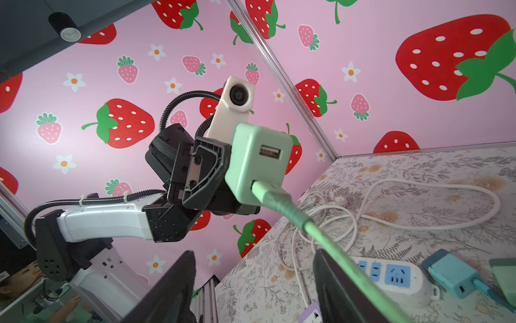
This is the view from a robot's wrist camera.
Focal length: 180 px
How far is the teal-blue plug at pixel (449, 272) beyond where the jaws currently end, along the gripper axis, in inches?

3.9 in more.

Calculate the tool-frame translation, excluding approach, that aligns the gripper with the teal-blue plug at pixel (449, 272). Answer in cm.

It's 26.9 cm right and 15.6 cm down.

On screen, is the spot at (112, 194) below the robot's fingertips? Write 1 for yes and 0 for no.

0.

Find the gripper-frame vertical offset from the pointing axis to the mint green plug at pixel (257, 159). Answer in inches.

Move 1.6 in up.

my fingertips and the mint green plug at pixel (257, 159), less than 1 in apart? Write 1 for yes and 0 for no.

0

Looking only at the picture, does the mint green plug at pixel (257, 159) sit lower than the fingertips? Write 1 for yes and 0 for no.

0.

